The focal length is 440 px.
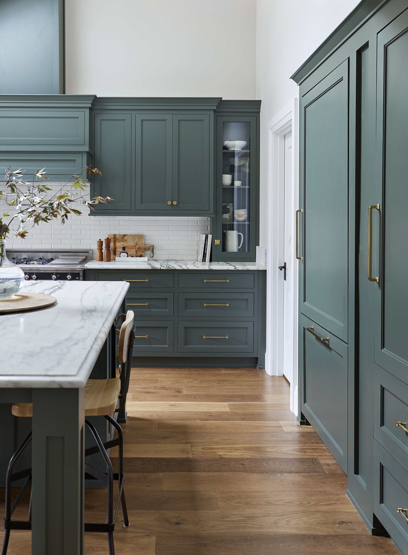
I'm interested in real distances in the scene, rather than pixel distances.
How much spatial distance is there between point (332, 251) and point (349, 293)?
0.32 m

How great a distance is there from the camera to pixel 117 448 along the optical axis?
2.62 meters

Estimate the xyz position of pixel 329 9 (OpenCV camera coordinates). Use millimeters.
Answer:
(696, -1486, 2455)

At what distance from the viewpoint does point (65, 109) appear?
4.15 meters

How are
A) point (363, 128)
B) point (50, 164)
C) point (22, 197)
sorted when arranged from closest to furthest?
1. point (363, 128)
2. point (22, 197)
3. point (50, 164)

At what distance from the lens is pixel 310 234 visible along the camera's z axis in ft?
8.86

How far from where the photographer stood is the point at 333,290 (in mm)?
2285

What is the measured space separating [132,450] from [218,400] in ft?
3.18

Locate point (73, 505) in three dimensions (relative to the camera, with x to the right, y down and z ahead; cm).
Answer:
(-34, 59, 115)

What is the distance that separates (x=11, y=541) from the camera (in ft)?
6.02

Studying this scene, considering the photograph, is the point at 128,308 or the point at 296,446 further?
the point at 128,308

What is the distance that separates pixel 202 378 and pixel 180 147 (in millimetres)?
2202

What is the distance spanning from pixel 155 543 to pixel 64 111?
12.1ft

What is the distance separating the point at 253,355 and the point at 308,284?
66.3 inches

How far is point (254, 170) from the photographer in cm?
436

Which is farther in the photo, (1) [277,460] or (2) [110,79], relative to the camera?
(2) [110,79]

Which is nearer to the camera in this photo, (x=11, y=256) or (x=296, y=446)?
(x=296, y=446)

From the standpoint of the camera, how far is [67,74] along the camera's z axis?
4.64 m

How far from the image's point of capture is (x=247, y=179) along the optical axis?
438cm

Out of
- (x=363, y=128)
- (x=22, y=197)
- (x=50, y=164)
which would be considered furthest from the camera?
(x=50, y=164)

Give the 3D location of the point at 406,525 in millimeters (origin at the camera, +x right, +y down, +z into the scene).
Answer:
(730, 894, 1593)

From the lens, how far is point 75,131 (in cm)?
417

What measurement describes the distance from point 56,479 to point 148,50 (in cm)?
456
